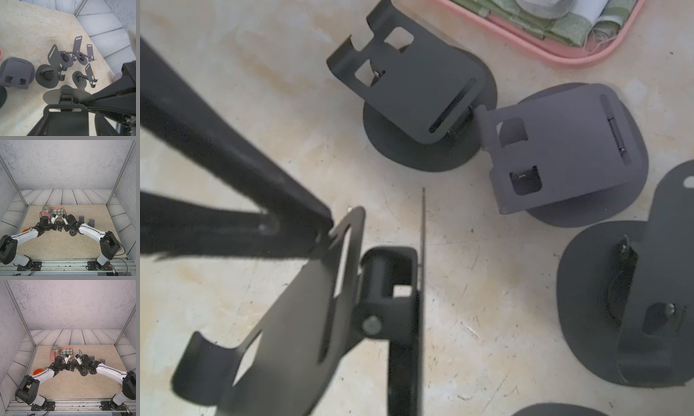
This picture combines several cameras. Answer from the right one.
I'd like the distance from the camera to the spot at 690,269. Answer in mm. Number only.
148
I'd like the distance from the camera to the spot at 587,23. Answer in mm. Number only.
245
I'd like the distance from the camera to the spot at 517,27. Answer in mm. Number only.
264
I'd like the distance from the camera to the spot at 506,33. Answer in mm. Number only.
251
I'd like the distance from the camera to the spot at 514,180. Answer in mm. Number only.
233
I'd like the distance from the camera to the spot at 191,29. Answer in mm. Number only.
297
